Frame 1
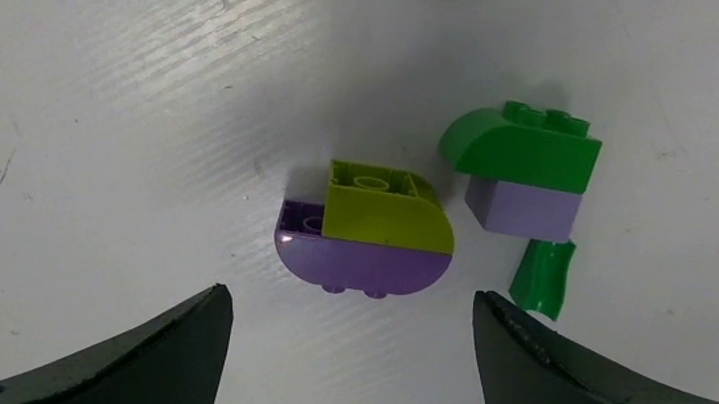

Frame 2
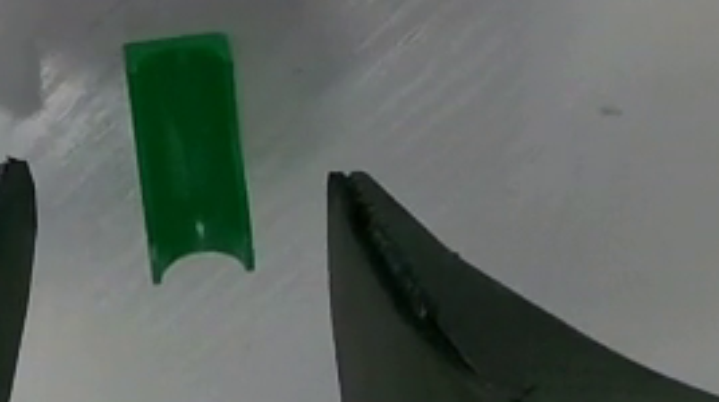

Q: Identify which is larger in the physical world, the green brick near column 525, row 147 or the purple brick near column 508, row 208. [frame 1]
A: the green brick
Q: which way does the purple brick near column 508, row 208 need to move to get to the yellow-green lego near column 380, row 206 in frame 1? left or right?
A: left
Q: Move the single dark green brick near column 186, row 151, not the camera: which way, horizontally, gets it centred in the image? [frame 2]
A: right
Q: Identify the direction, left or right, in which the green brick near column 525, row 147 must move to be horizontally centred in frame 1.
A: left
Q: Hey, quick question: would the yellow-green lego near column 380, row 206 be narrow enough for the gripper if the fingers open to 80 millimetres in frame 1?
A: yes
